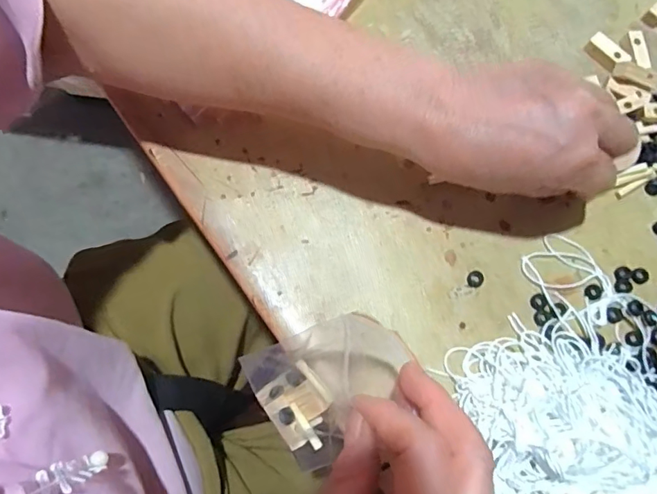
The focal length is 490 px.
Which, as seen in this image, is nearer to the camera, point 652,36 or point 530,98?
point 530,98

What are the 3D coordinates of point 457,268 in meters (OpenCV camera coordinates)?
(0.082, 0.014, 0.313)

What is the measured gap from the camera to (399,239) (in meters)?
0.319

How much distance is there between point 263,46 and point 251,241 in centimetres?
12.0

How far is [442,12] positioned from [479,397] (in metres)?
0.272

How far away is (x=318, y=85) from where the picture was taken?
24.8 centimetres

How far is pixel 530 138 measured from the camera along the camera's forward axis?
24.6cm

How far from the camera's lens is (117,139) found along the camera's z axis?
4.034 feet

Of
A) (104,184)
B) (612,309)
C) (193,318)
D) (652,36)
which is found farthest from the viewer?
(104,184)

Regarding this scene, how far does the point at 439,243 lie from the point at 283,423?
0.147 m

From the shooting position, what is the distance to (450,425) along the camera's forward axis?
0.683 ft

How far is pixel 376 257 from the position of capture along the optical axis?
12.39 inches

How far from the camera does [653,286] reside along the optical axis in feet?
1.014

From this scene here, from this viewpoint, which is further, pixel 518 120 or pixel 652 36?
pixel 652 36

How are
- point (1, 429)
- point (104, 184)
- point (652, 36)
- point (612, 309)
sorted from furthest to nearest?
point (104, 184) → point (652, 36) → point (612, 309) → point (1, 429)

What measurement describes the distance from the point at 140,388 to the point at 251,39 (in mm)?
266

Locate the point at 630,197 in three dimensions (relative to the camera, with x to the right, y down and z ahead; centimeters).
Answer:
(20.0, -3.3, 32.5)

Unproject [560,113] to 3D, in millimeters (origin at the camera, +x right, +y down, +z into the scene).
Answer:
(116, -67, 245)

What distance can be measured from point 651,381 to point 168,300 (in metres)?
0.361

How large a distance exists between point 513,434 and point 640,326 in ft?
0.365

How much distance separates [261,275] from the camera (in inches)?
12.16

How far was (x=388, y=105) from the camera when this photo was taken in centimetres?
24.7

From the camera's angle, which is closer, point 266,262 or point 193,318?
point 266,262
